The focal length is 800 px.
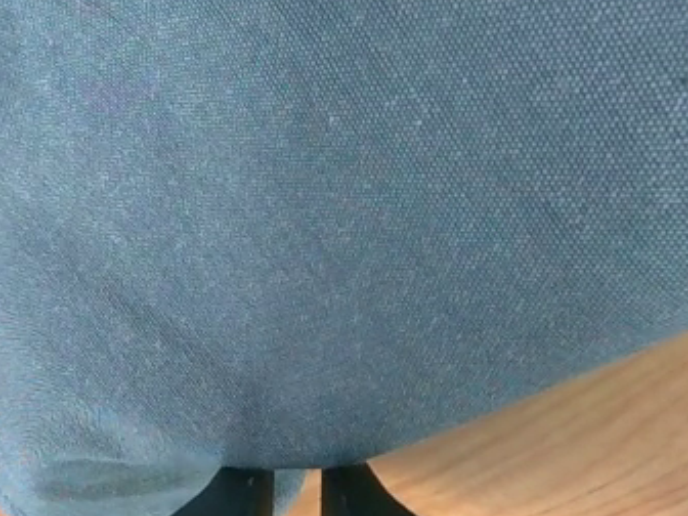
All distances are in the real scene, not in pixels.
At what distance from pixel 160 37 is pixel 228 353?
0.042 m

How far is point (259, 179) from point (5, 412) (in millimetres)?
66

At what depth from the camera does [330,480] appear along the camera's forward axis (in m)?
0.112

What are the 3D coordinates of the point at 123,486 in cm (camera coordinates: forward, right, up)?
(13.0, -3.7, -3.8)

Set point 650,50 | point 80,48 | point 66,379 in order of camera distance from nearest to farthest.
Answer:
1. point 650,50
2. point 80,48
3. point 66,379

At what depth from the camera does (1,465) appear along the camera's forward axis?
5.13 inches

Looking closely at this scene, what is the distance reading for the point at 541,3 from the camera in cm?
7.1

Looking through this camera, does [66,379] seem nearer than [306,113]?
No

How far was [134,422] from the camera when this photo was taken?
119 millimetres

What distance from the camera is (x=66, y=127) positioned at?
0.101 metres

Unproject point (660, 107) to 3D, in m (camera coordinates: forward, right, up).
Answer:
(0.069, 0.026, 0.012)

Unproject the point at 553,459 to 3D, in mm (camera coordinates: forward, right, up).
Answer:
(125, 33, -32)

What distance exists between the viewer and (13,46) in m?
0.097

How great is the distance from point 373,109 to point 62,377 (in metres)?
0.068

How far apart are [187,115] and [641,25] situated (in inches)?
1.93

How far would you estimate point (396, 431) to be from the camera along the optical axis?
0.348ft

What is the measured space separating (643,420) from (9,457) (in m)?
0.100

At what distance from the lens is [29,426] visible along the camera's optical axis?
0.411 feet

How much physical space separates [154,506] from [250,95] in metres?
0.079

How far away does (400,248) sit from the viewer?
0.089 m

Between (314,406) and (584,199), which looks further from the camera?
(314,406)

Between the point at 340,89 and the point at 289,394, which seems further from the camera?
the point at 289,394

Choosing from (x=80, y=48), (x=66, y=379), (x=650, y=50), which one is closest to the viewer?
(x=650, y=50)
